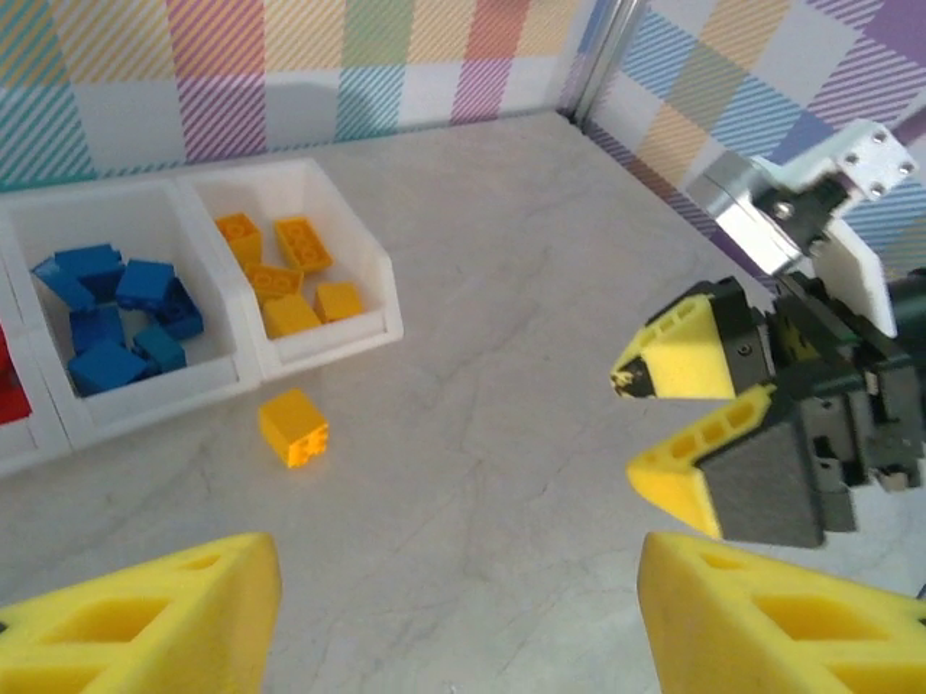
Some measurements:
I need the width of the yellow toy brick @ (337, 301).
0.038 metres
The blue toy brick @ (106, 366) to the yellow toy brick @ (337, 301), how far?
0.172 metres
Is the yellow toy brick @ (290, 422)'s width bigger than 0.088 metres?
no
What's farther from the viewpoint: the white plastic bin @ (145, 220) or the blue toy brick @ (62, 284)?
the white plastic bin
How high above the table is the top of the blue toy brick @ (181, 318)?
0.027 metres
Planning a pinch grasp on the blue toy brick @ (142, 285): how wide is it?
0.036 metres
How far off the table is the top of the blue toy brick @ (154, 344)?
0.036 metres
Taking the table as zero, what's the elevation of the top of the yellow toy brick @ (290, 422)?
0.032 metres
